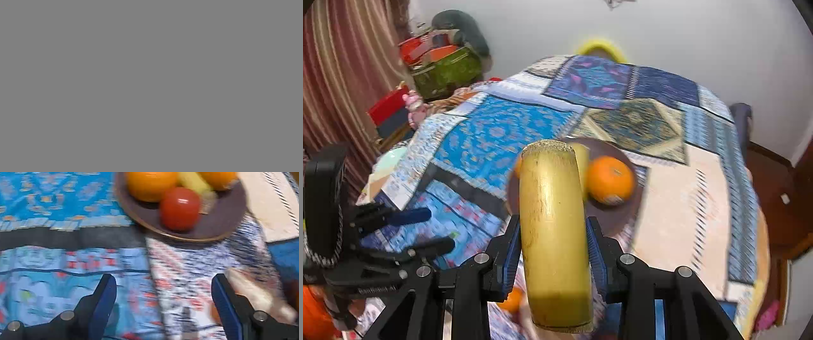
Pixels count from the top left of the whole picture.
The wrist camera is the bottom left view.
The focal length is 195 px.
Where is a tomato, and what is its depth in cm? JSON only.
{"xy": [180, 208], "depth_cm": 20.1}
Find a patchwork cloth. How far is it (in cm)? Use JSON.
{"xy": [53, 176], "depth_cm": 23.7}
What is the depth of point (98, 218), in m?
0.220
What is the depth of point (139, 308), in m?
0.173
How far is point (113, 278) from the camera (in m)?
0.114
